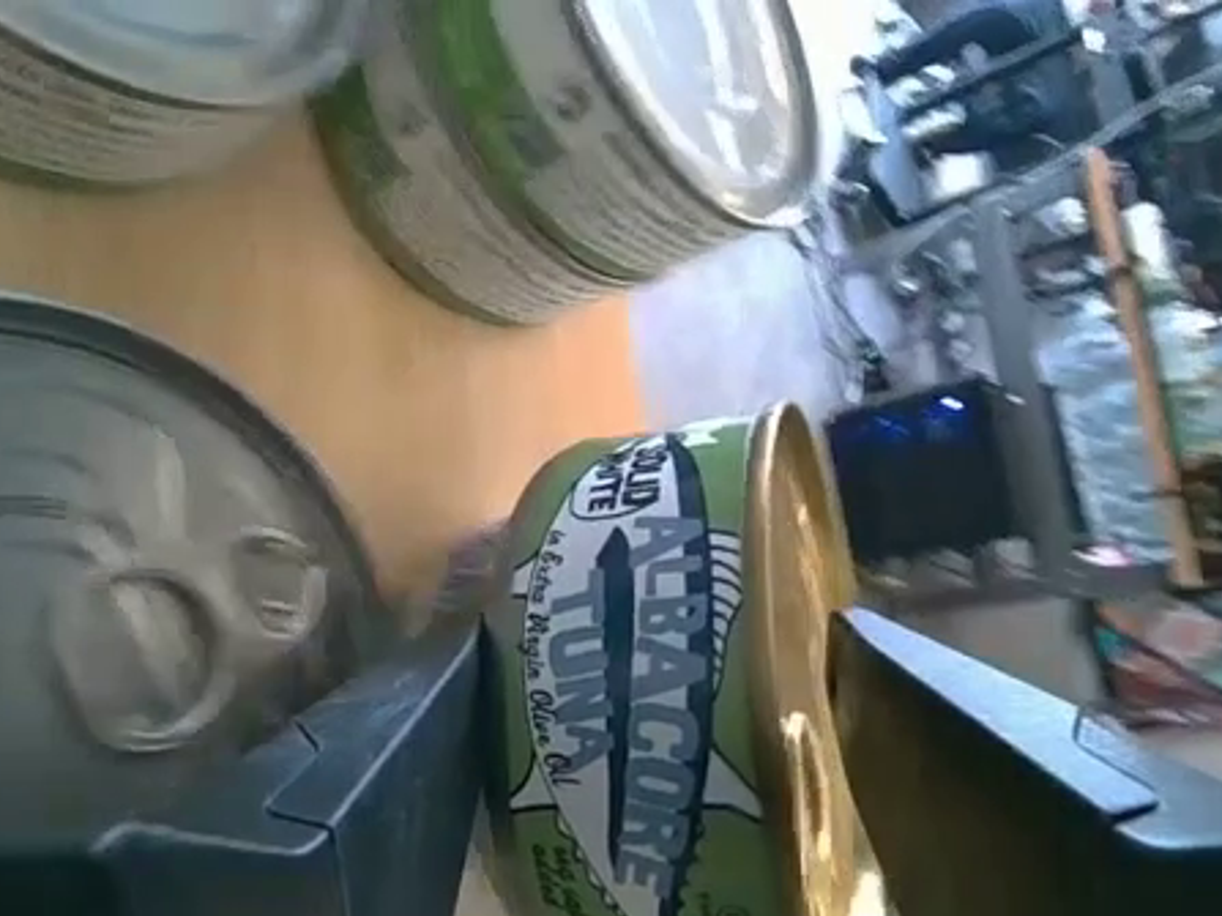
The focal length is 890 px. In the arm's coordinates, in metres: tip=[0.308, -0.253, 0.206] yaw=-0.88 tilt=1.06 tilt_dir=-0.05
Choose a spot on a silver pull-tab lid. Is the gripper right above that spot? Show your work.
Silver pull-tab lid: pixel (64, 630)
Where the gripper would land: (471, 671)
Error right in the image ≈ -0.056 m
Error up in the image ≈ -0.003 m
Image right, in the arm's axes = (cos(yaw), sin(yaw)) = (cos(-0.88), sin(-0.88)) = (0.637, -0.771)
Image up, in the arm's axes = (-sin(yaw), cos(yaw)) = (0.771, 0.637)
Move = error right × image right + error up × image up = -0.056 × (0.637, -0.771) + (-0.003) × (0.771, 0.637) = (-0.038, 0.041) m
Target = tip + move = (0.308, -0.253) + (-0.038, 0.041) = (0.270, -0.212) m
Distance to move = √((-0.038)² + 0.041²) = 0.056 m
Lined up (within 0.02 m)? 0.056 ≥ 0.02, so no
